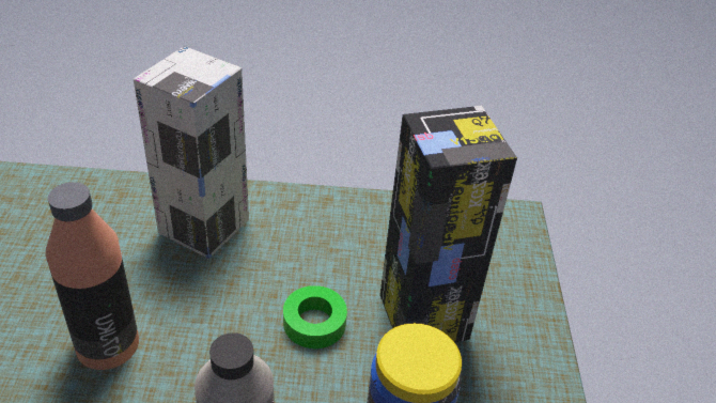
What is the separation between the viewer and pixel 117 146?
81.66 inches

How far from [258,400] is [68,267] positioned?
0.584ft

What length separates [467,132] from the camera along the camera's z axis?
0.560 meters

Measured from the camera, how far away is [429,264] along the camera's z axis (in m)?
0.596

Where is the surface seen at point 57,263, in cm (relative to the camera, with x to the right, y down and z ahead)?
(-23.0, 4.7, 54.9)

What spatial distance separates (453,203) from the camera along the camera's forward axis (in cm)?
55.5

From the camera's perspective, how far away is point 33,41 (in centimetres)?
247.9

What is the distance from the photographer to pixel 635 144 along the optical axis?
7.330 feet

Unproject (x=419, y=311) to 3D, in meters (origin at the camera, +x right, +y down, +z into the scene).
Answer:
(0.053, 0.095, 0.635)

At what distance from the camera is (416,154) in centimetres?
55.4

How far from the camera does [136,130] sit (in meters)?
2.136

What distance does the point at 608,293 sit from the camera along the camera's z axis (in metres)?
1.778

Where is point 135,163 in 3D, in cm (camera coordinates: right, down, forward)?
(-62.7, -10.8, 202.6)

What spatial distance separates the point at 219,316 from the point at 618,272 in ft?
4.539

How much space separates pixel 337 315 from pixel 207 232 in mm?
155
